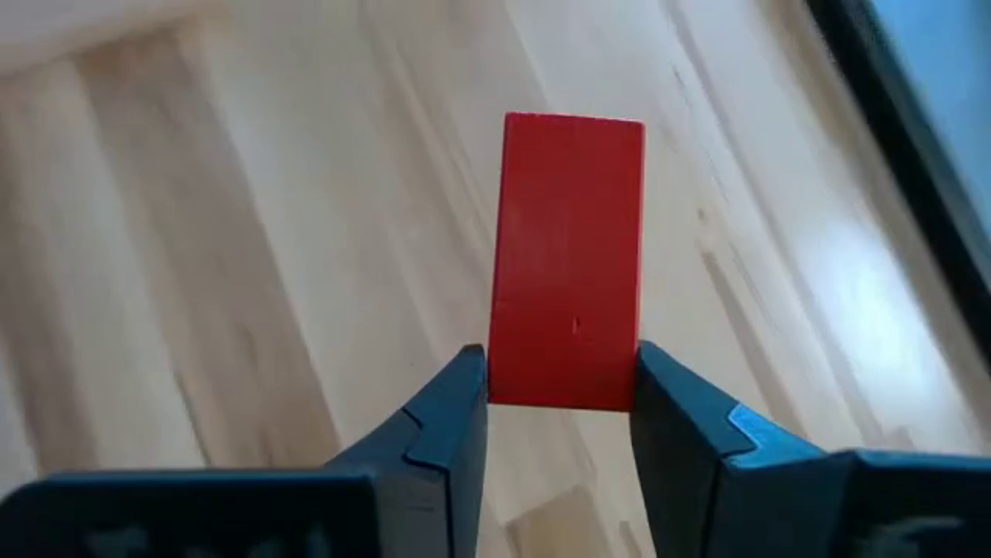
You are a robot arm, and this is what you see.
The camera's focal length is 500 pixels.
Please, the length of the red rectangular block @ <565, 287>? About 6 centimetres, I think.
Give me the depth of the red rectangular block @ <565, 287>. It's about 10 centimetres away.
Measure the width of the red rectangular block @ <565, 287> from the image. I'd estimate 3 centimetres.
